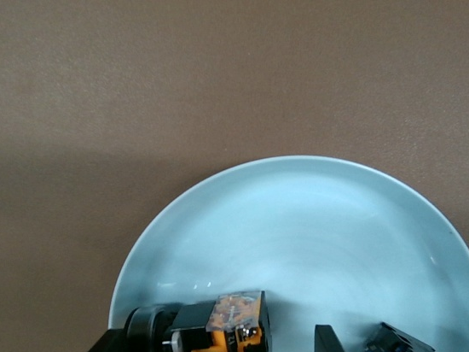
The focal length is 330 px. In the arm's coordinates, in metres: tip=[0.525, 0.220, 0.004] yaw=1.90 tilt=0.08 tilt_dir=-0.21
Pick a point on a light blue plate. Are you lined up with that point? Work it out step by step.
Light blue plate: at (347, 249)
Spot straight below the gripper: (222, 334)
Error right in the picture ≈ 0.065 m
Error up in the picture ≈ 0.038 m
Picture right, in the arm's axes = (cos(yaw), sin(yaw)) = (cos(1.90), sin(1.90)) = (-0.323, 0.946)
Picture up, in the arm's axes = (-sin(yaw), cos(yaw)) = (-0.946, -0.323)
Move = error right * picture right + error up * picture up = 0.065 * (-0.323, 0.946) + 0.038 * (-0.946, -0.323) = (-0.057, 0.049) m
Target = tip + move = (0.525, 0.220) + (-0.057, 0.049) = (0.468, 0.269) m
Length of the move = sqrt((-0.057)^2 + 0.049^2) = 0.075 m
Lined up (within 0.02 m)? 0.075 >= 0.02, so no
